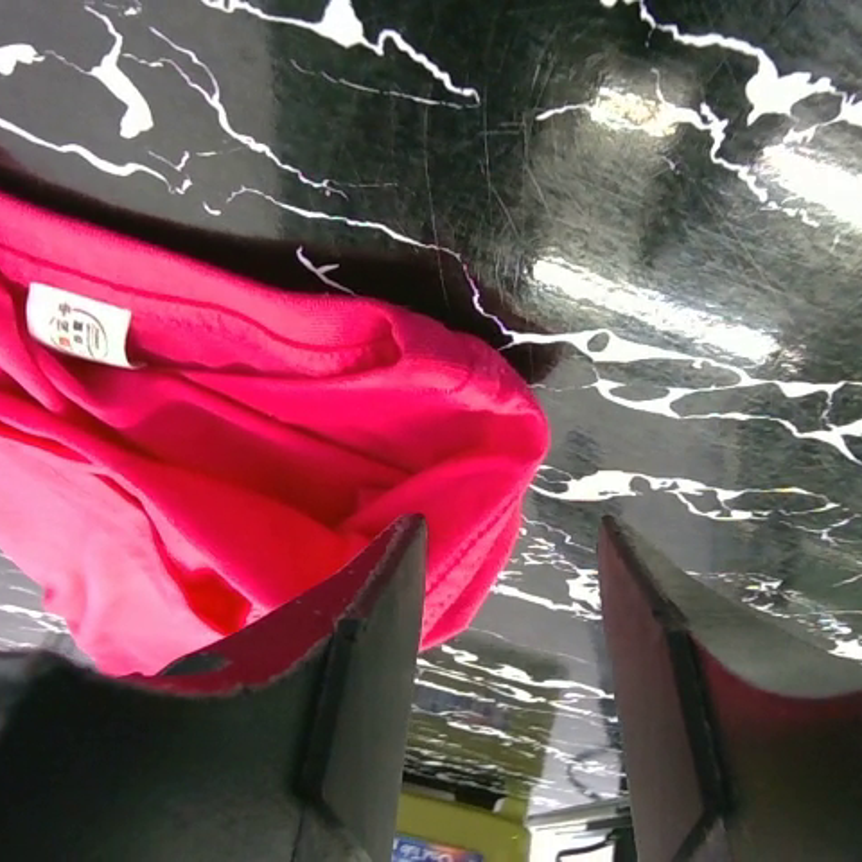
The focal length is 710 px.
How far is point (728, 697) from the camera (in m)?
0.061
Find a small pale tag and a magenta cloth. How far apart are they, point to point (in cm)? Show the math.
Small pale tag: pixel (74, 324), depth ≈ 17.7 cm
Magenta cloth: pixel (175, 494), depth ≈ 19.6 cm
Offset across the image ≈ 4.8 cm
Depth offset = 19.6 - 17.7 = 1.9 cm
Straight-line distance = √(offset across the image² + depth offset²) = √(4.8² + 1.9²) = 5.2 cm
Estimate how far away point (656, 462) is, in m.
0.199
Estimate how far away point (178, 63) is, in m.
0.124
